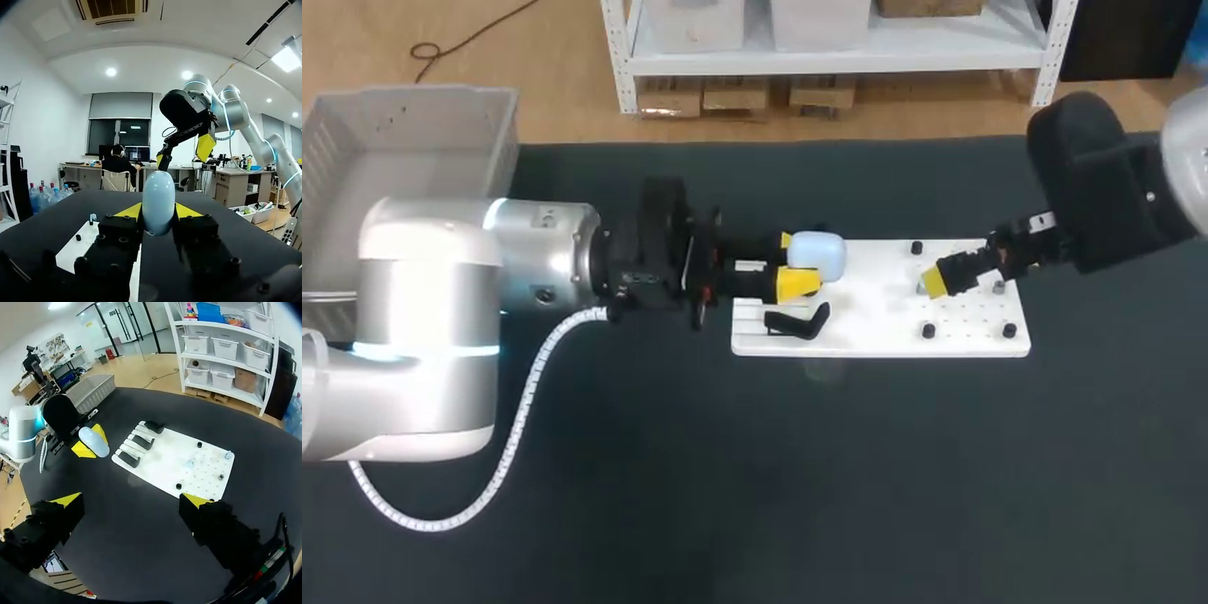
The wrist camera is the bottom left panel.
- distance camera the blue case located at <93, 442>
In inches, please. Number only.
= 6.9
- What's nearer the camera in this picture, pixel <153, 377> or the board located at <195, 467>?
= board located at <195, 467>
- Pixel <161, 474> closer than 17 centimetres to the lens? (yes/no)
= no
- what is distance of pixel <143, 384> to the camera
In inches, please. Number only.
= 78.8
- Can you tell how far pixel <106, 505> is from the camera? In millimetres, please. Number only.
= 297
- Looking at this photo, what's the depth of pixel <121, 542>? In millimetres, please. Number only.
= 240
